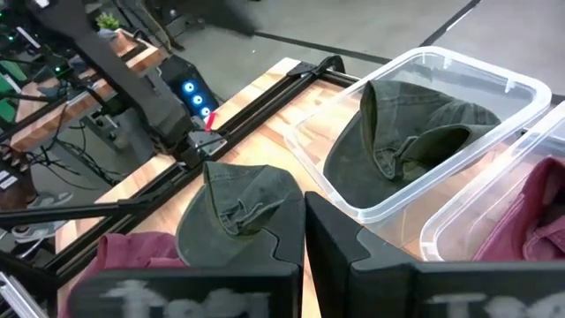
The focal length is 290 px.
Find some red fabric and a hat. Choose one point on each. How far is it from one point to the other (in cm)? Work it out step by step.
Red fabric: at (138, 250), depth: about 52.1 cm
Hat: at (244, 191), depth: about 50.6 cm
Gap across the image: about 22.5 cm
Depth gap = 52.1 - 50.6 = 1.5 cm
Distance = sqrt(gap across the image^2 + depth gap^2) = sqrt(22.5^2 + 1.5^2) = 22.5 cm
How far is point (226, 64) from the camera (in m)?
3.231
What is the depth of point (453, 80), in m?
0.391
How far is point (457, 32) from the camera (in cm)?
209.8
